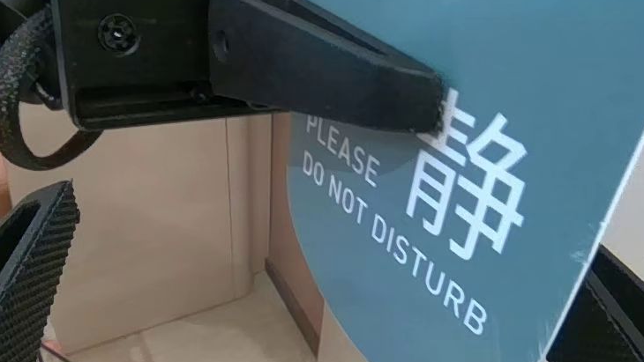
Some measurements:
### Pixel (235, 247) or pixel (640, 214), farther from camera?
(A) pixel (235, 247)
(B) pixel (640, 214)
A

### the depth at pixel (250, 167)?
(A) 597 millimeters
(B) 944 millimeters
B

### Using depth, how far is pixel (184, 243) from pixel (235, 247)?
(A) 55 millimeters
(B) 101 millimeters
B

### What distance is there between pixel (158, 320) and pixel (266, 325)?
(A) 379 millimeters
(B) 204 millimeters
B

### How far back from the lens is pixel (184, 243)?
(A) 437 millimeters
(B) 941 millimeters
B

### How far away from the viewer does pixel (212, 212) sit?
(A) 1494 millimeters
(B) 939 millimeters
B

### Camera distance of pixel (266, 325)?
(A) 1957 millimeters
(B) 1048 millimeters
B

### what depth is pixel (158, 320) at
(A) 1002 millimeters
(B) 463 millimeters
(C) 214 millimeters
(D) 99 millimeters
A

